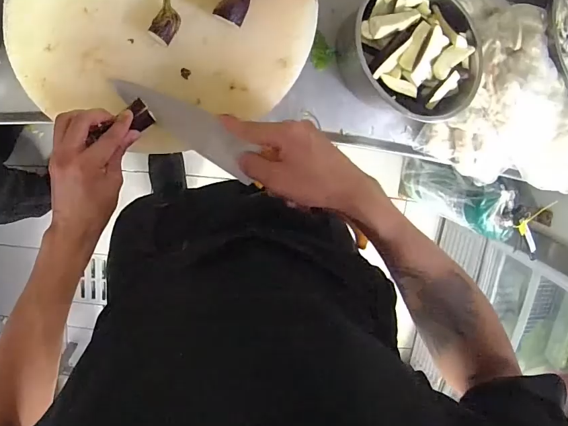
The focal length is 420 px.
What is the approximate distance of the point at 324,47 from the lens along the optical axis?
1.790ft

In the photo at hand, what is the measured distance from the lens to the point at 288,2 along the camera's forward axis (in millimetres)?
430

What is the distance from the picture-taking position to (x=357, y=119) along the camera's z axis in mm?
578

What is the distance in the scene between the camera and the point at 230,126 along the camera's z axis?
1.297 feet

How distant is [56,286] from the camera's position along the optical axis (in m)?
0.337

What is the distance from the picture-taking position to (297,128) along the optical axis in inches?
14.91

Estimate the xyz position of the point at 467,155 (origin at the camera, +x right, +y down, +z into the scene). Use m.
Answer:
(0.275, -0.086, 0.569)

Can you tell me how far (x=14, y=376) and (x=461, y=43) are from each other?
613mm

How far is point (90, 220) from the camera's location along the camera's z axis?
34.8 cm

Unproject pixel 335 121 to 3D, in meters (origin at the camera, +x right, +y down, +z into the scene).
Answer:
(0.076, -0.127, 0.571)

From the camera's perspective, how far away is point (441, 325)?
13.92 inches

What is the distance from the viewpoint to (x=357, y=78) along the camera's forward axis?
0.561m

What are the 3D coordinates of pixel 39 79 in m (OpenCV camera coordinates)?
(-0.260, -0.155, 0.386)
